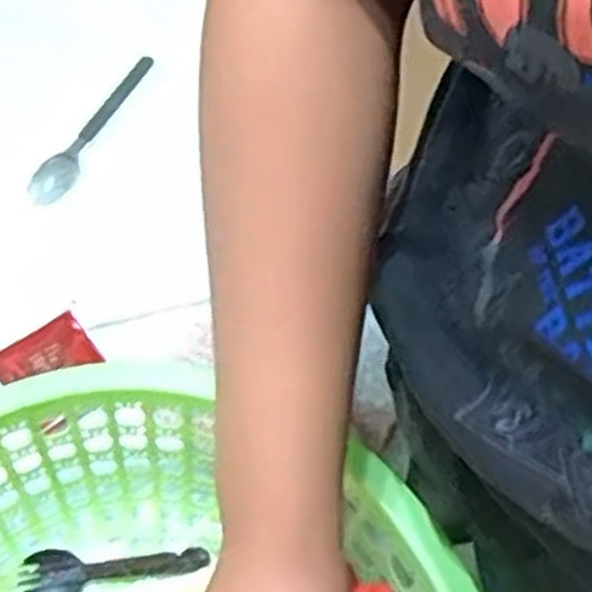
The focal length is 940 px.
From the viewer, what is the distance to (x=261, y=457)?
14.26 inches

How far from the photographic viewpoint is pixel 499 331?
330 millimetres

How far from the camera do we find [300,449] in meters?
0.360

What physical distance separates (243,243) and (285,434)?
0.239 ft

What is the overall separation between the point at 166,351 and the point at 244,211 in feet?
0.829

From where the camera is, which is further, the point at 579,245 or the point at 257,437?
the point at 257,437

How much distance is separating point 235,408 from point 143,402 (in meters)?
0.132

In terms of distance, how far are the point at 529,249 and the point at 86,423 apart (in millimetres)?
275

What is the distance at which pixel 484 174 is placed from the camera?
33.2cm

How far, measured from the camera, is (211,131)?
0.367 m

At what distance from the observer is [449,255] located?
359 mm

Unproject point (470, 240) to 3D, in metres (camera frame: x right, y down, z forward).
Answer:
(0.060, -0.020, 0.340)

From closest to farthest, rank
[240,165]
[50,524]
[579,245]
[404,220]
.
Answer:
[579,245], [240,165], [404,220], [50,524]

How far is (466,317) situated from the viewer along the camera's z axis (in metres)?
0.351

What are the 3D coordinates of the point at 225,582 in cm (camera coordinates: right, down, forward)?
(-2.7, 10.6, 36.5)

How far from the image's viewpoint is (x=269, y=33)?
0.340 metres

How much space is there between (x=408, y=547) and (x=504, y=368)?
14.1 cm

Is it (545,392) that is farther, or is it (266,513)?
(266,513)

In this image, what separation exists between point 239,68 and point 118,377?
19.6 cm

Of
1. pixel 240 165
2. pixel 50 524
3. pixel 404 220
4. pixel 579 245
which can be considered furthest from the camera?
pixel 50 524

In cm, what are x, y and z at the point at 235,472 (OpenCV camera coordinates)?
(-2.4, 6.7, 36.8)

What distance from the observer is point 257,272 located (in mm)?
357

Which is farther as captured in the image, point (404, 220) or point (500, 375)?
point (404, 220)
